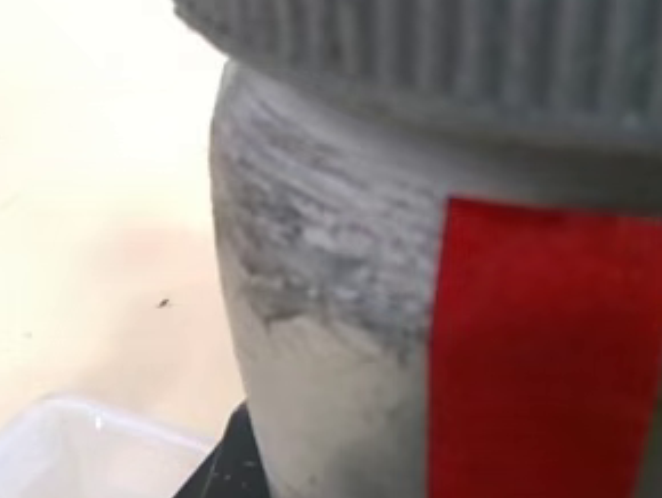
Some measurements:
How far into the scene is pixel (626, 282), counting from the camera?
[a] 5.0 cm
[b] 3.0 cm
a

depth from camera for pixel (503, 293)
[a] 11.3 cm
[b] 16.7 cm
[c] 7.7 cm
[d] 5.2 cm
d

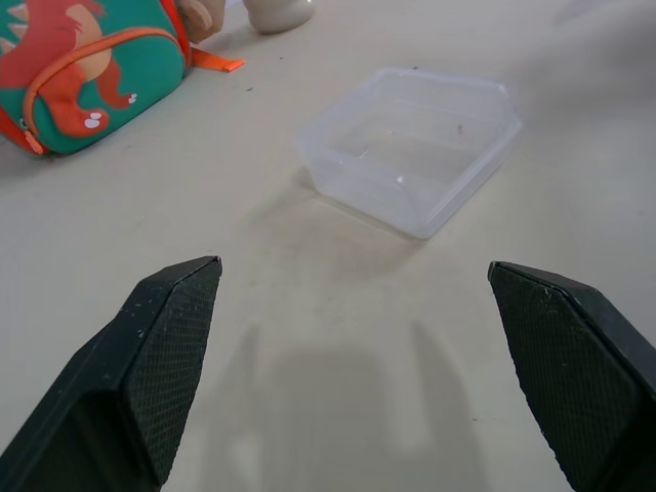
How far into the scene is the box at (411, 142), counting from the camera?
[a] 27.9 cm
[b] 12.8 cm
a

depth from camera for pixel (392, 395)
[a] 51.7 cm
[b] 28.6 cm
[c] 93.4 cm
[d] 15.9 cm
d

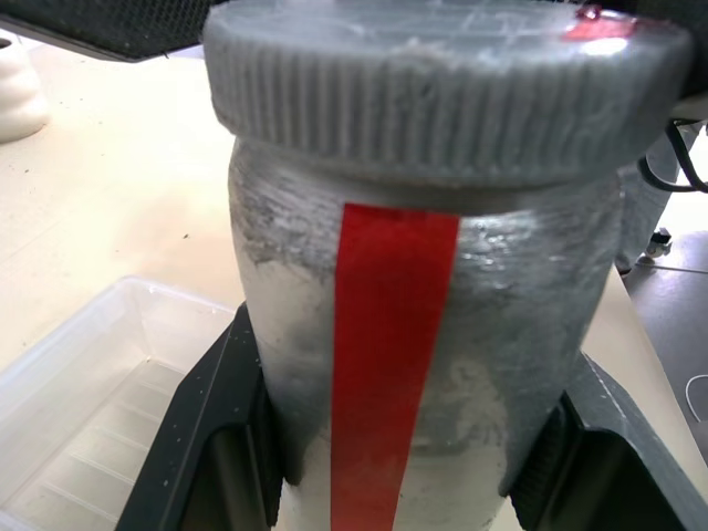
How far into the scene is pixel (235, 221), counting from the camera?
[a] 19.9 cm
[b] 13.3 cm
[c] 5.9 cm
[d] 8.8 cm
c

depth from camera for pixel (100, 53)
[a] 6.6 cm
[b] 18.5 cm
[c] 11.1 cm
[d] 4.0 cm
a

